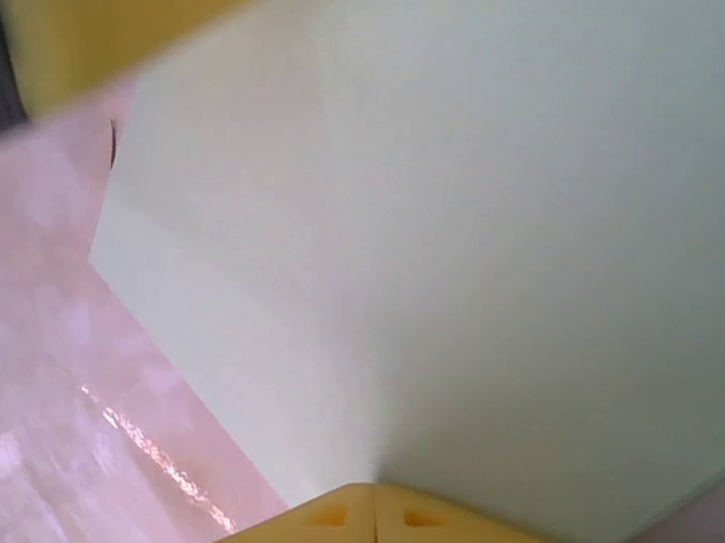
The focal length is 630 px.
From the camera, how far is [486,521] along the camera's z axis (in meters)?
0.077

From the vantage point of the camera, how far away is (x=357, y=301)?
84 mm

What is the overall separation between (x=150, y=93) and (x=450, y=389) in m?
0.064

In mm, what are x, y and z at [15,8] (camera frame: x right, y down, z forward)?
(-25, -19, 45)

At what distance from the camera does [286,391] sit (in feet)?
0.318

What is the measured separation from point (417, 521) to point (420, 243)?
35 mm

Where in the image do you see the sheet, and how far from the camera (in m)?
(539, 240), 0.067 m

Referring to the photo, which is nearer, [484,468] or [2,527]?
[484,468]

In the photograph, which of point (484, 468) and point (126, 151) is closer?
point (484, 468)

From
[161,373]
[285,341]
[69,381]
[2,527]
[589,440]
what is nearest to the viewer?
[589,440]

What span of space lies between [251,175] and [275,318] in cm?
2.1

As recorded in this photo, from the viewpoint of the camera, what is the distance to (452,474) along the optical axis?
0.268ft

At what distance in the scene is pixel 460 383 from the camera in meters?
0.077

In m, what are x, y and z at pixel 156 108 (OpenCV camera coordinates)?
(-0.032, -0.025, 0.098)

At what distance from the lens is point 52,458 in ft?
0.511

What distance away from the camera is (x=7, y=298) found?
0.485 ft

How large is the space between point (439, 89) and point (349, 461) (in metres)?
0.054

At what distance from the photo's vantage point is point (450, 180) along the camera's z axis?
0.234 feet
